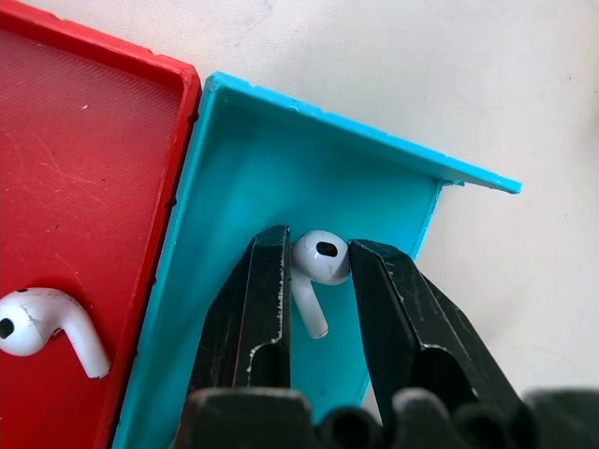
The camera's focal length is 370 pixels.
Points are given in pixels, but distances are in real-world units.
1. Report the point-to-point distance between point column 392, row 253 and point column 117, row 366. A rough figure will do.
3 inches
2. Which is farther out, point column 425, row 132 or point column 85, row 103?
Point column 425, row 132
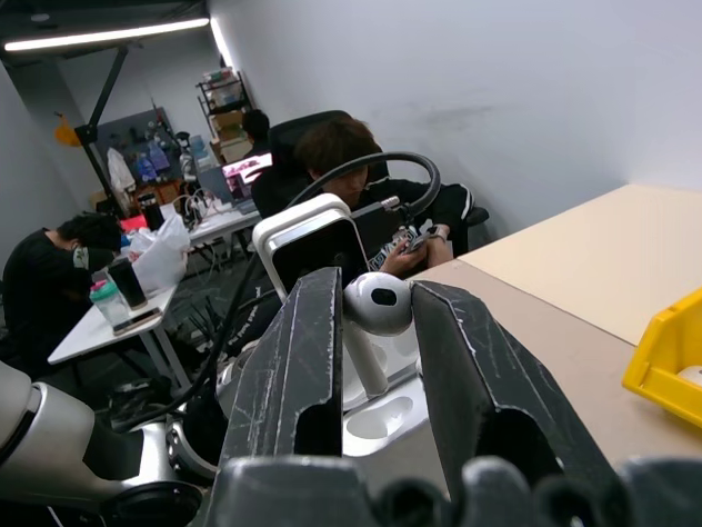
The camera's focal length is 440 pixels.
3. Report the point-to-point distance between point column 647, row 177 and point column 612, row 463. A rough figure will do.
26 inches
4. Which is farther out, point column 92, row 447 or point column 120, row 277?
Point column 120, row 277
